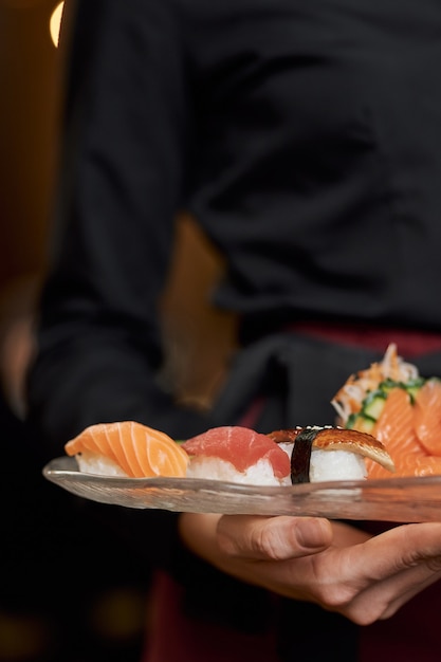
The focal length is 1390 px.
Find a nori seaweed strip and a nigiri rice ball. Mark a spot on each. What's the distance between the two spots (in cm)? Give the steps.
Nori seaweed strip: at (302, 455), depth ≈ 69.4 cm
Nigiri rice ball: at (232, 474), depth ≈ 71.0 cm
Difference across the image ≈ 3.7 cm
Depth difference = 71.0 - 69.4 = 1.6 cm
Distance = √(difference across the image² + depth difference²) = √(3.7² + 1.6²) = 4.0 cm
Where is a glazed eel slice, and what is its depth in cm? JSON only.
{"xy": [328, 443], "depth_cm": 68.8}
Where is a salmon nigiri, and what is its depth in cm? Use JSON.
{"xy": [127, 451], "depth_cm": 72.6}
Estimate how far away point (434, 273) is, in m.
0.957
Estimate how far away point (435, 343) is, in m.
0.948
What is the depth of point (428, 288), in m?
0.956
